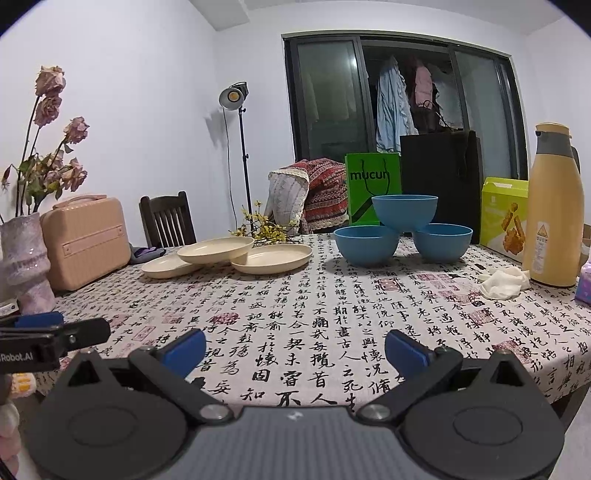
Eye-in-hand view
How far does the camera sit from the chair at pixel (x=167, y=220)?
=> roughly 132.9 cm
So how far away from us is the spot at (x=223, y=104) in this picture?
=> roughly 174.3 cm
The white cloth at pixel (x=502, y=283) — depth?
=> roughly 37.7 cm
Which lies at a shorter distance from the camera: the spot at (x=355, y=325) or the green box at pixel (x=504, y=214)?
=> the spot at (x=355, y=325)
